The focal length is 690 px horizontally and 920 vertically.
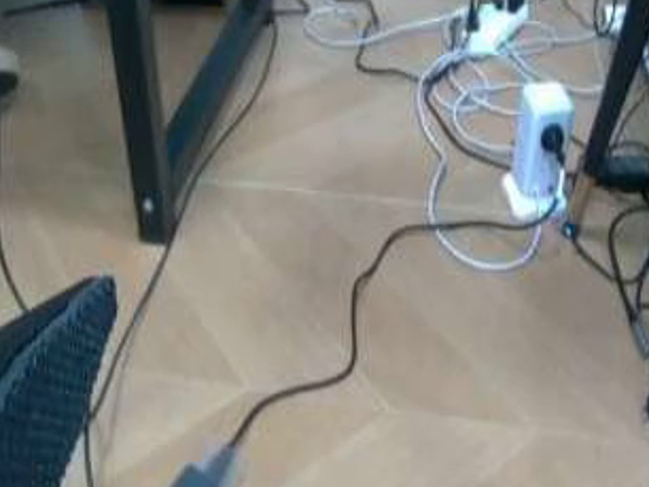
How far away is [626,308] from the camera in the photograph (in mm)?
1061

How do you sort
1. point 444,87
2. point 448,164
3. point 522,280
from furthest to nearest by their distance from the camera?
point 444,87, point 448,164, point 522,280

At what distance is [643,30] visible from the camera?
0.973 metres

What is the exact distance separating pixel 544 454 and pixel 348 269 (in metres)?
0.385

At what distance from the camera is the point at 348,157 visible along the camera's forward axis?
4.401ft

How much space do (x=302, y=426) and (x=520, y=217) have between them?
0.529 m

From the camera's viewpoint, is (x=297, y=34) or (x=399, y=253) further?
(x=297, y=34)

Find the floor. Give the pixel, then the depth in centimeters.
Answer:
(391, 161), 133.2 centimeters

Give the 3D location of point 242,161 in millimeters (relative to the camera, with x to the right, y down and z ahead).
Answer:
(-154, -114, 1337)

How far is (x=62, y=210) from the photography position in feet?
4.059

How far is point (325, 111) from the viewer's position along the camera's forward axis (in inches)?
57.80

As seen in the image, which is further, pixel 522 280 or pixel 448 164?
pixel 448 164

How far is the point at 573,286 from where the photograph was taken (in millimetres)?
1093

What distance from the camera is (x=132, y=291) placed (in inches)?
42.97

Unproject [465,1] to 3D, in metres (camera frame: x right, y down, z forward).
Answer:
(0.379, -0.480, 1.854)

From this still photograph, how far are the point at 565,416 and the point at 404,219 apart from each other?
0.404 metres

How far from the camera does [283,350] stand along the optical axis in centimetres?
100.6

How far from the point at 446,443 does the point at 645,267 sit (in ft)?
1.507
